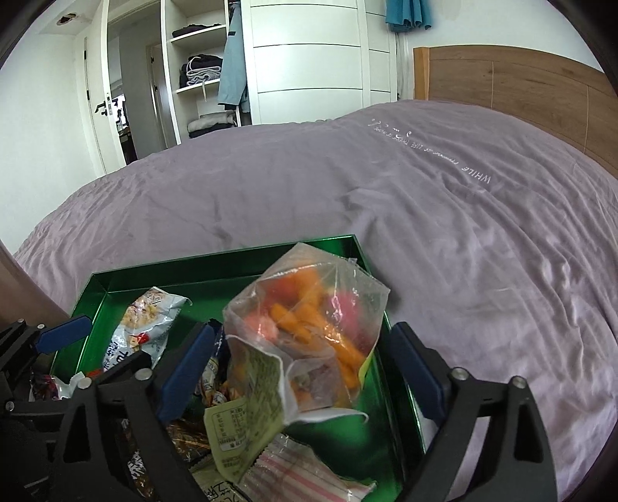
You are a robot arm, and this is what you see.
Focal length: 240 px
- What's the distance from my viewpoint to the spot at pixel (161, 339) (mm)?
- around 161 mm
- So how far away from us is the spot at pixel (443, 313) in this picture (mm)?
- around 151 mm
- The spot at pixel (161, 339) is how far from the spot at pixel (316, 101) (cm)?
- around 141.0 cm
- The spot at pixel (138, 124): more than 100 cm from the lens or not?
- yep
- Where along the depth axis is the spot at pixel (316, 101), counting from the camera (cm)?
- around 115.9 cm
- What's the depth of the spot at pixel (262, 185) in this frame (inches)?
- around 13.6 in
